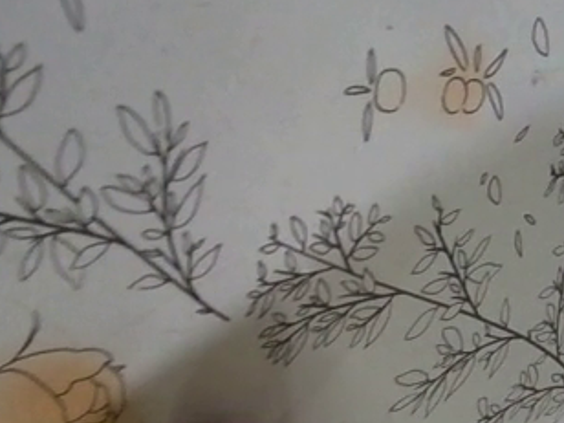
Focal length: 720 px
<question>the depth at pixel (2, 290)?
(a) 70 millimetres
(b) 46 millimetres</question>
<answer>a</answer>
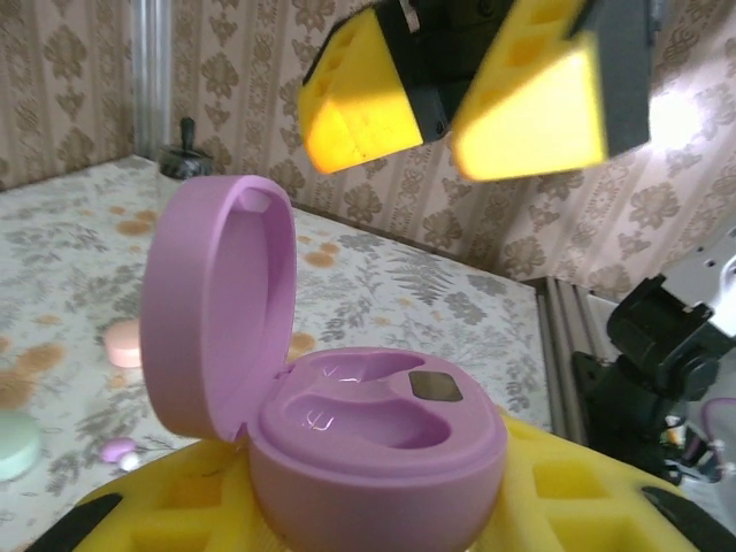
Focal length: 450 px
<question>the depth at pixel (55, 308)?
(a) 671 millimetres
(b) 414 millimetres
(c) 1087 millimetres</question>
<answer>b</answer>
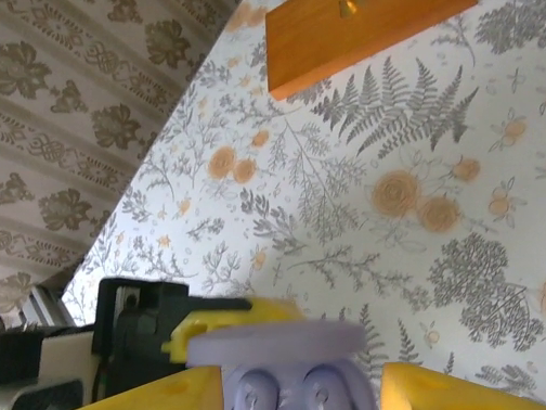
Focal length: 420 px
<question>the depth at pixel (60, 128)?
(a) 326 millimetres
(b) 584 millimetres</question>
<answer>b</answer>
